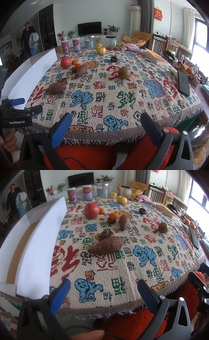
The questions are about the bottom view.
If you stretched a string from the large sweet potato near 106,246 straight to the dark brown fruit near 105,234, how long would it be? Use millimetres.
55
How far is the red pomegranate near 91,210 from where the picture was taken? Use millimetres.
267
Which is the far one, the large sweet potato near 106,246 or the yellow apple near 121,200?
yellow apple
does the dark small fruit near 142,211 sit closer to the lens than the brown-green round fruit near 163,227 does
No
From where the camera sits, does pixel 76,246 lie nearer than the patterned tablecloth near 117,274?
No
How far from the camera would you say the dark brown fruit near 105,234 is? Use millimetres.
218
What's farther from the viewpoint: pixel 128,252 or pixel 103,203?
pixel 103,203
